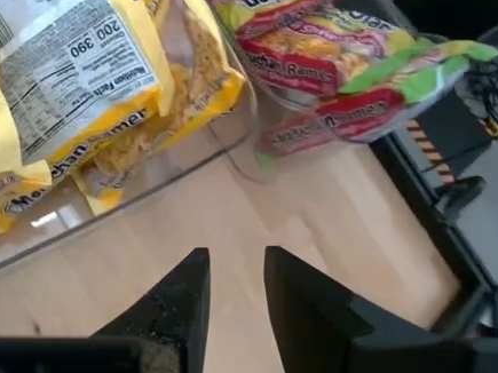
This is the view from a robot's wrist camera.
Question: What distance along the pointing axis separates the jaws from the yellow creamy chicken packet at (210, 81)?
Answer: About 0.119 m, forward only.

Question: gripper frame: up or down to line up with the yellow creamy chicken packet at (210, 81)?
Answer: Move the gripper up.

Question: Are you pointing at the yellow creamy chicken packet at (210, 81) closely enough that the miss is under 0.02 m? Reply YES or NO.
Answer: NO.

